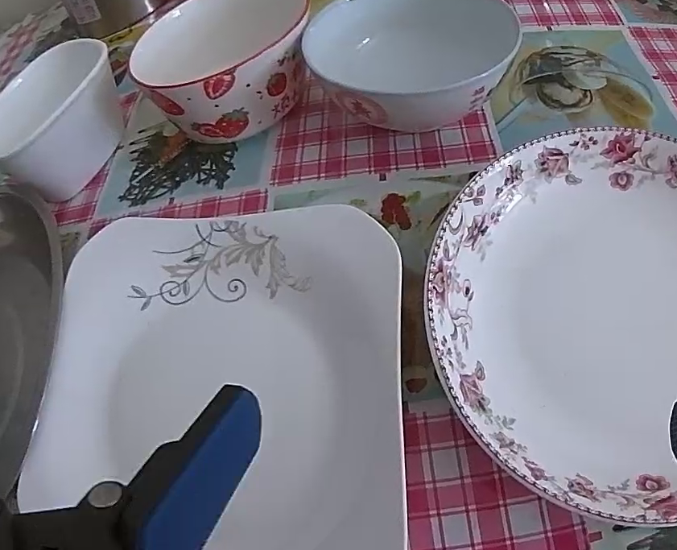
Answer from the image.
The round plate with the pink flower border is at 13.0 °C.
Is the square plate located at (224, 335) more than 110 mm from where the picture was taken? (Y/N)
Y
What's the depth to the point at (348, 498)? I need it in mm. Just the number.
168
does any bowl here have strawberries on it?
Yes, one of the bowls has red strawberries printed on it.
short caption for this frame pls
plates and bowls on a patterned tablecloth
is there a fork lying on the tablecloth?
no, no fork
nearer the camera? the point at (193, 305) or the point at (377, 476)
point at (377, 476)
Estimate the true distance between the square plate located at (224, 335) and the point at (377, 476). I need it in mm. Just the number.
94
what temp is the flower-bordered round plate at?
The flower-bordered round plate is at 13.0 °C.
